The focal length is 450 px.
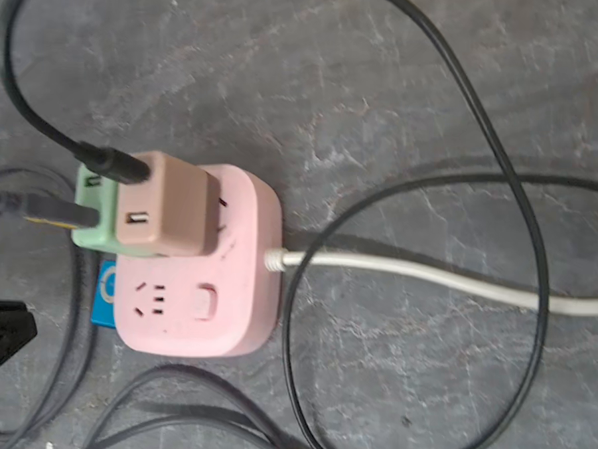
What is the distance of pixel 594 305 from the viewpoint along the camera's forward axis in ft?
0.587

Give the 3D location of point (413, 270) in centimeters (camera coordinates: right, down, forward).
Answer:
(5.6, 2.1, 21.0)

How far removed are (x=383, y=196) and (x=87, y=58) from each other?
0.280 metres

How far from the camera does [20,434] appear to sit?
12.52 inches

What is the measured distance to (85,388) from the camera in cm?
31.1

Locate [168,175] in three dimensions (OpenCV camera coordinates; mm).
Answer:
(-58, -20, 209)

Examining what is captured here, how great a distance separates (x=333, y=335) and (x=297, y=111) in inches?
4.87

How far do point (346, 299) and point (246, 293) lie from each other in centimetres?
5.2

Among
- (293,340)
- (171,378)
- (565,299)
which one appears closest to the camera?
(565,299)

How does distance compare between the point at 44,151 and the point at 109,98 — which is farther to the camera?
the point at 44,151

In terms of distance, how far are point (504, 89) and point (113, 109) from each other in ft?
0.900

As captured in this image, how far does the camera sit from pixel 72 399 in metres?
0.315

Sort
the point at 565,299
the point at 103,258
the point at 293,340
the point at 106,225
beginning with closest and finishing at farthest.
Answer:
1. the point at 565,299
2. the point at 106,225
3. the point at 293,340
4. the point at 103,258

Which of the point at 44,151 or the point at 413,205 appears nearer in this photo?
the point at 413,205

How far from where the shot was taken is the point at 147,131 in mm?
330

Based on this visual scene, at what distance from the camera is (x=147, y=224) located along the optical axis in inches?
8.07

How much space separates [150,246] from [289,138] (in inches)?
4.10

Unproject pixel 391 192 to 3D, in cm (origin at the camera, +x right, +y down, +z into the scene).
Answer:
(4.9, -1.5, 22.9)

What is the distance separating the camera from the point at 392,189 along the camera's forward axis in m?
0.229

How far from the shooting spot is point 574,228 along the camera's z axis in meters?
0.190

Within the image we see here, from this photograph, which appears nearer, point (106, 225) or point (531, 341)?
point (531, 341)

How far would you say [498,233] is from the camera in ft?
0.668

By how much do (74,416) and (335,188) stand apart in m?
0.234
